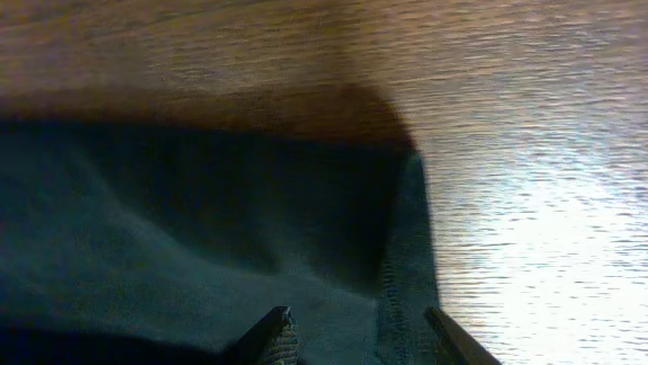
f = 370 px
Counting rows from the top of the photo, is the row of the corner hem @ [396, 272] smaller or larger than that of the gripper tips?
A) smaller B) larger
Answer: A) smaller
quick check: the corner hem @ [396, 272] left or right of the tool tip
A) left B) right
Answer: B) right
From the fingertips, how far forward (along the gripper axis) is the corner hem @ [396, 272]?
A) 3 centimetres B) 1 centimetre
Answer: A) 3 centimetres
